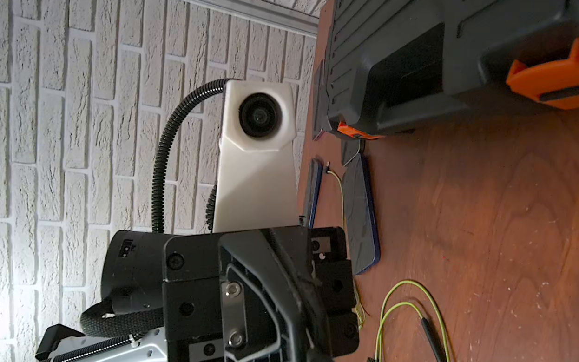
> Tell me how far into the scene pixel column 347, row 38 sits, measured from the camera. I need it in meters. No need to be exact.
The camera is 0.32 meters from pixel column 347, row 38.
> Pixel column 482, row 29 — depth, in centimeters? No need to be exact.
About 14 centimeters.
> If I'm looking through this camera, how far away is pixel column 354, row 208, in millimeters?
The depth is 434 millimeters.
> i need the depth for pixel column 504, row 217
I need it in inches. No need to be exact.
8 inches, roughly.
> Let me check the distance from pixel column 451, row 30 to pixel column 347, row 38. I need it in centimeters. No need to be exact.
Roughly 18 centimeters.
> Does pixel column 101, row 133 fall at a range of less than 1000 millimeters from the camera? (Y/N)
Y
